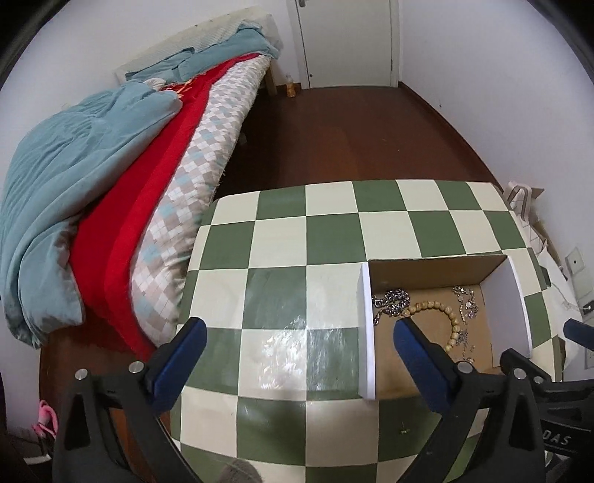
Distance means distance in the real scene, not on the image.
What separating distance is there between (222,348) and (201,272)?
11.2 centimetres

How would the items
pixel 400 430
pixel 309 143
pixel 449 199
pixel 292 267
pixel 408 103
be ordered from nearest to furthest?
pixel 400 430 < pixel 292 267 < pixel 449 199 < pixel 309 143 < pixel 408 103

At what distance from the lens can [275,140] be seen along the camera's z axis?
122.7 cm

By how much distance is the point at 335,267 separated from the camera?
27.2cm

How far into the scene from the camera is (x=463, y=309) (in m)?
0.215

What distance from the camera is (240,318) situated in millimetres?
253

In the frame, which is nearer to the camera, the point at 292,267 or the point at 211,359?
the point at 211,359

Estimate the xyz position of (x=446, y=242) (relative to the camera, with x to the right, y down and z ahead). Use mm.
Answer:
(202, -13, 266)

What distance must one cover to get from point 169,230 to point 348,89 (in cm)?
201.5

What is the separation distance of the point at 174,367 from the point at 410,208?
0.332 m

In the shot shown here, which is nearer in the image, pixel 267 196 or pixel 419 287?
pixel 419 287

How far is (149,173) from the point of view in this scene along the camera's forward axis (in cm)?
38.5

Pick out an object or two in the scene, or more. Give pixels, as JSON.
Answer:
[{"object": "box", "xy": [365, 326]}]

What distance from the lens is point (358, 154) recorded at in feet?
3.489

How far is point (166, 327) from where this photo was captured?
0.933 feet

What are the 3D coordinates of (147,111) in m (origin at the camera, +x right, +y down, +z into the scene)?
(-0.429, -0.400, 0.448)

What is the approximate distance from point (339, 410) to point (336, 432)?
2.5 centimetres

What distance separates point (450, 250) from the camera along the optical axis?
0.259 metres
